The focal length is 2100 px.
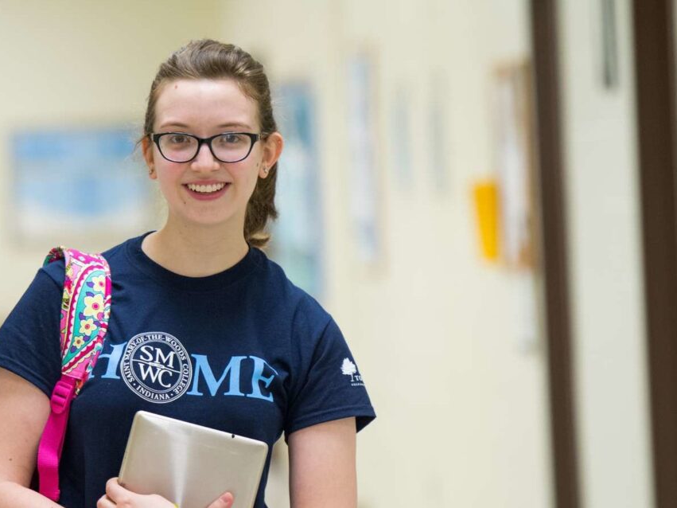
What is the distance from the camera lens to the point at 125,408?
2.72m

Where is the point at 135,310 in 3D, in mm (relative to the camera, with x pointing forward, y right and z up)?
(2843, -274, -76)

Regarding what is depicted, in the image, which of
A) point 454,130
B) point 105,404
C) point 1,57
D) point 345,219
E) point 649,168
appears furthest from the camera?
point 1,57

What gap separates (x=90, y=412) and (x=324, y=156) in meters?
10.1

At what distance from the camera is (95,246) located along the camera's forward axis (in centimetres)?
1804

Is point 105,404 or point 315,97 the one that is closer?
point 105,404

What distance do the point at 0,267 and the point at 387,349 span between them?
280 inches

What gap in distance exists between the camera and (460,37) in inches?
343

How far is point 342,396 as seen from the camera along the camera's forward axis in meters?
2.90

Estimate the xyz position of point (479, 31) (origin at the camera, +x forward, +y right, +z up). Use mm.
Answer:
(8402, 562, 887)

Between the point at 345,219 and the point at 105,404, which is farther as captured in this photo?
the point at 345,219

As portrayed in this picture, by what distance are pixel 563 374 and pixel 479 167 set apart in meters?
1.38

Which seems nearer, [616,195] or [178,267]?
[178,267]

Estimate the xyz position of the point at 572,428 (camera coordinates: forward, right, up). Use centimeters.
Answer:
(737, 82, -61)

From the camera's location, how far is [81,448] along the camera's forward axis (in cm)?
277

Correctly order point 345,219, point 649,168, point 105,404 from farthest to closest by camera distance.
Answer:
point 345,219 → point 649,168 → point 105,404

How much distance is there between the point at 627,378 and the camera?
669 centimetres

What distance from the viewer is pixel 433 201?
934 cm

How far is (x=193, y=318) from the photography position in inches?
112

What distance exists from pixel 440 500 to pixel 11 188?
29.0 ft

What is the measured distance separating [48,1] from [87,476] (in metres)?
15.3

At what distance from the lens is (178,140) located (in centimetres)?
283

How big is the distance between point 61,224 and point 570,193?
1104 centimetres
